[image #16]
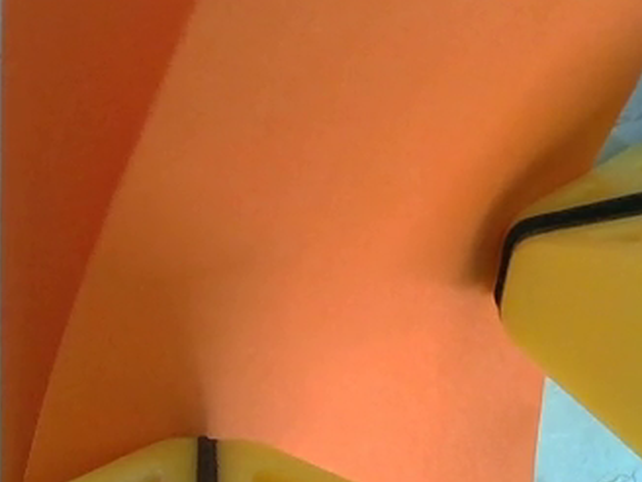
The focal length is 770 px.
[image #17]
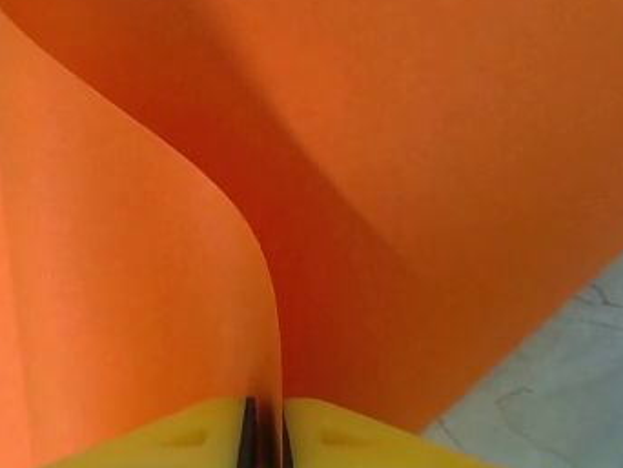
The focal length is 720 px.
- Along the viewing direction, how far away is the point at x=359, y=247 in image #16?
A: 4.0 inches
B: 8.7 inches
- A: 4.0 inches
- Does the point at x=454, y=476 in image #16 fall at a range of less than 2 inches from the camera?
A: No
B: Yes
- A: No
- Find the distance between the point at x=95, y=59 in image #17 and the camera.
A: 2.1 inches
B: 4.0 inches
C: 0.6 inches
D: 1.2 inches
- B: 4.0 inches
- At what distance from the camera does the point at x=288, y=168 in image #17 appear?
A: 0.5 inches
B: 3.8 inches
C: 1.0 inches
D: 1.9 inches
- B: 3.8 inches
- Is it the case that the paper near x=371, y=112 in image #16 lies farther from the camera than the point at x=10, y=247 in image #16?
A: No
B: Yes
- B: Yes
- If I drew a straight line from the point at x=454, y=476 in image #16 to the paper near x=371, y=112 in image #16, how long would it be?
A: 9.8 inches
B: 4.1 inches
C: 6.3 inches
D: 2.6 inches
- D: 2.6 inches
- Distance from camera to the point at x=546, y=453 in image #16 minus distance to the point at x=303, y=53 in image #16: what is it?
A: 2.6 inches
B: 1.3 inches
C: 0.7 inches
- A: 2.6 inches
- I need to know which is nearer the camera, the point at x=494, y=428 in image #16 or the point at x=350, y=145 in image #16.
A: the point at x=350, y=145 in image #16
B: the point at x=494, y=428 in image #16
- A: the point at x=350, y=145 in image #16
